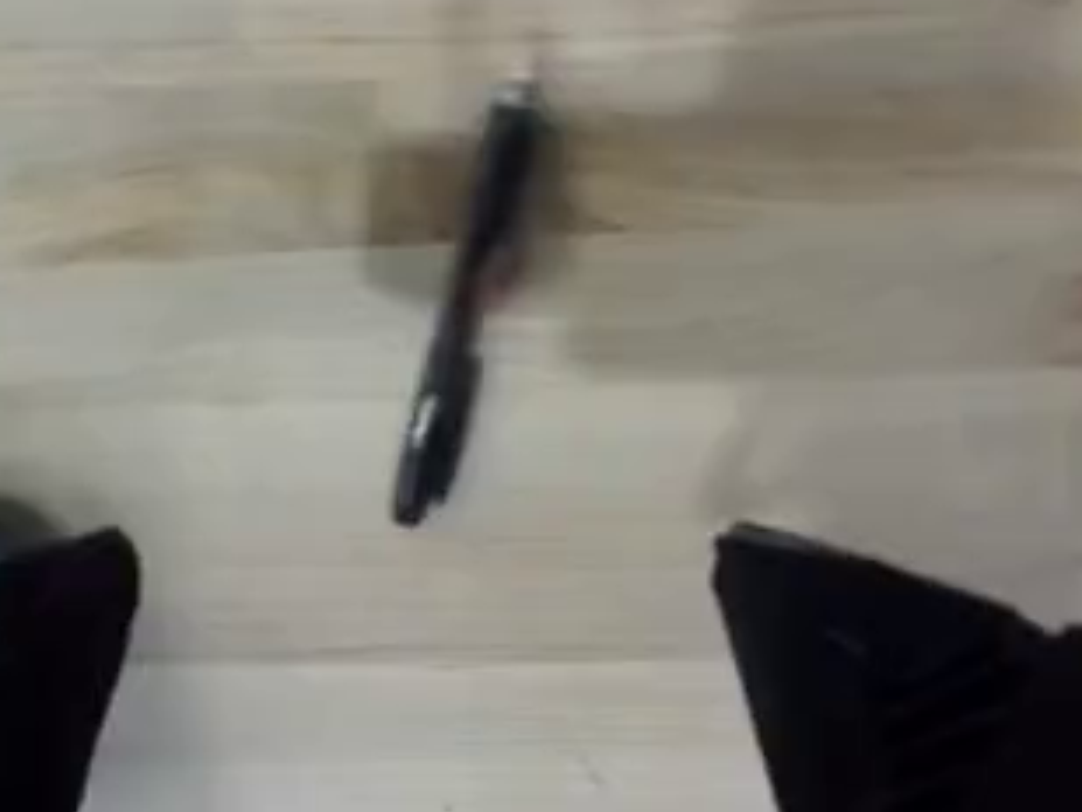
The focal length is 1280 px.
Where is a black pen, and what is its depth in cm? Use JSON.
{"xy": [495, 211], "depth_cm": 35.0}
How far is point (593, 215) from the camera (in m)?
0.35
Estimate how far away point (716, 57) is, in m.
0.33
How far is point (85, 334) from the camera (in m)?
0.39
